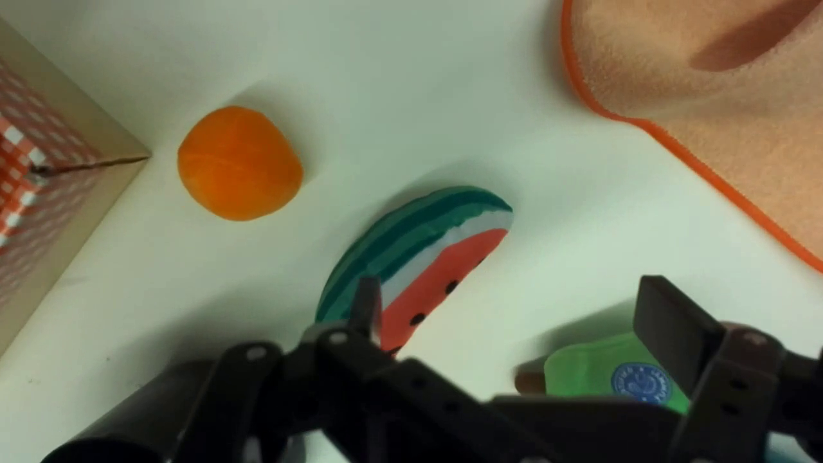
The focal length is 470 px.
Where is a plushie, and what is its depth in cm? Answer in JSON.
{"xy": [412, 257], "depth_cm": 20.9}
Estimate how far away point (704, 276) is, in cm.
24.6
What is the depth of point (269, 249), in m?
0.27
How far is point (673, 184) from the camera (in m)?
0.24
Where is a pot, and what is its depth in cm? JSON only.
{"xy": [138, 412], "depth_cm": 21.7}
